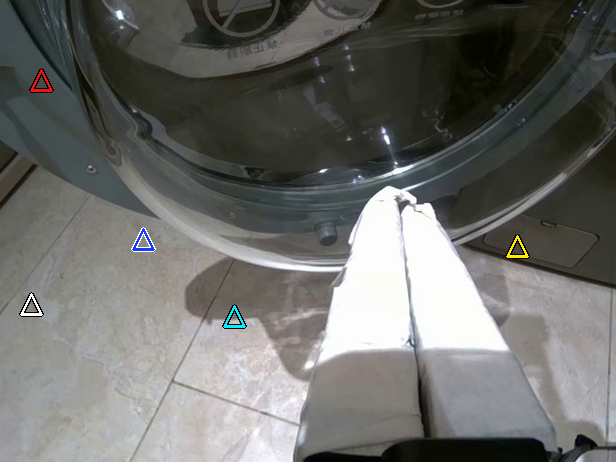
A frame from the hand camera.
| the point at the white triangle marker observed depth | 842 millimetres |
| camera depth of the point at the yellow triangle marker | 747 millimetres |
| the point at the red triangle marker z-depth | 311 millimetres |
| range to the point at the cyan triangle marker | 787 millimetres |
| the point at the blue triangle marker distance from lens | 887 millimetres |
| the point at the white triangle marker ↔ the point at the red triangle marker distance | 650 millimetres |
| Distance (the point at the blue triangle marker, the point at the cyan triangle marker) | 240 millimetres |
